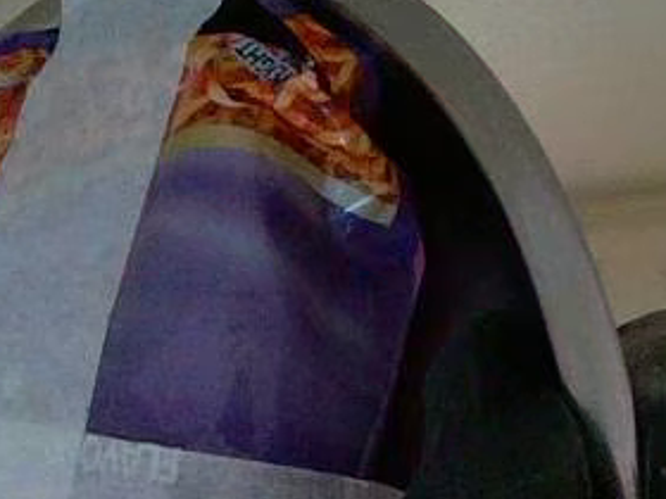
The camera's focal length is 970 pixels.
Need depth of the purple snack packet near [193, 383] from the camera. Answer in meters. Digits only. 0.099
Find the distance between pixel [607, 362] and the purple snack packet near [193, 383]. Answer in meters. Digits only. 0.044
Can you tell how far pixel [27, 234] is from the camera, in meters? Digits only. 0.115
